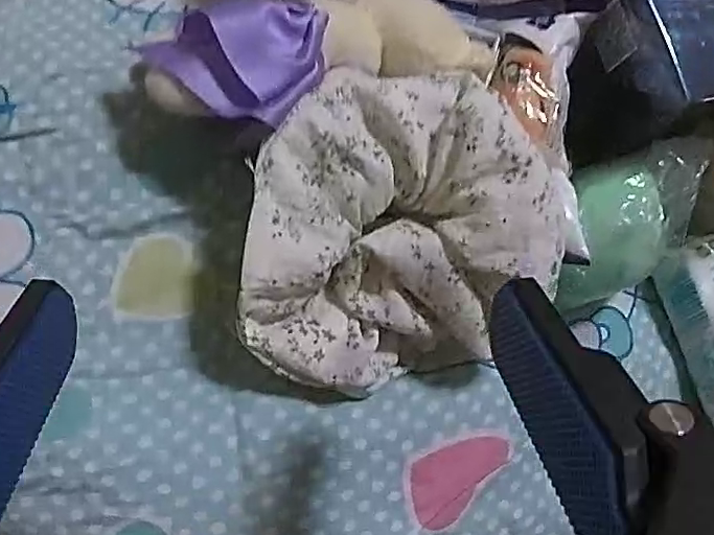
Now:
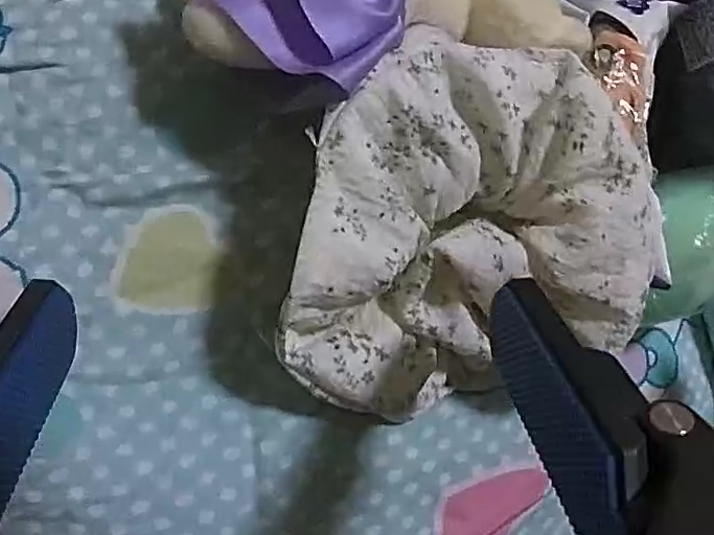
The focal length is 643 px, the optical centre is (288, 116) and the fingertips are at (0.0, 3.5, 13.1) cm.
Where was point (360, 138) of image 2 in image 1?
[289, 162]
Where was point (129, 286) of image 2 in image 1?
[124, 299]
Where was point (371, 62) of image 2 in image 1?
[293, 101]
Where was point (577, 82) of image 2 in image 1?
[470, 95]
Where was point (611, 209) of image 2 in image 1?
[509, 197]
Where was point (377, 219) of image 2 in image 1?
[308, 224]
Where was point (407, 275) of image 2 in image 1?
[342, 269]
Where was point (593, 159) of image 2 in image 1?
[486, 157]
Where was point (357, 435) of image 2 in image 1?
[323, 409]
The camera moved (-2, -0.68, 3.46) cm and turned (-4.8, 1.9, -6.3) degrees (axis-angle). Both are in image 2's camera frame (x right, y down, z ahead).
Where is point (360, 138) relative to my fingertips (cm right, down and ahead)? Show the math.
Same point in image 1: (289, 162)
Lens distortion: small
Without the rotation = (289, 162) rotated by (4.8, -1.9, 6.3) degrees = (266, 107)
Disparity in x = 266 − 360 = -94 px
Pixels from centre = 266 − 288 = -22 px
Depth = (focal length × move right − pixels from centre × move ahead) / disparity = (643 × (-2) − (-22) × 3.46) / (-94) = (-1286 − (-76.12)) / (-94) = -1209.88 / (-94) = 12.9 cm
Right of the camera = (x − centre x) × depth / focal length = (360 − 288) × 12.9 / 643 = 1.4 cm
Down from the camera = (y − centre y) × depth / focal length = (138 − 116) × 12.9 / 643 = 0.4 cm
From the fingertips = (right, down, depth) − fingertips = (1.4, 0.4, 12.9) − (0.0, 3.5, 13.1) = (1.4, -3.1, -0.2) cm
Would closing now pinch that exact spot? no
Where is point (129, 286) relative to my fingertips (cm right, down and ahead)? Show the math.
Same point in image 1: (124, 299)
Lens distortion: small
Without the rotation = (124, 299) rotated by (4.8, -1.9, 6.3) degrees = (88, 224)
Disparity in y = 224 − 286 = -62 px
Pixels from centre = 224 − 116 = 108 px
Depth = (focal length × move down − pixels from centre × move ahead) / disparity = (643 × (-0.68) − 108 × 3.46) / (-62) = (-437.24 − 373.68) / (-62) = -810.92 / (-62) = 13.1 cm
Right of the camera ≈ -3.4 cm
Down from the camera ≈ 3.6 cm
From the fingertips = (right, down, depth) − fingertips = (-3.4, 3.6, 13.1) − (0.0, 3.5, 13.1) = (-3.4, 0.1, 0.0) cm
Would closing now pinch that exact spot? maybe
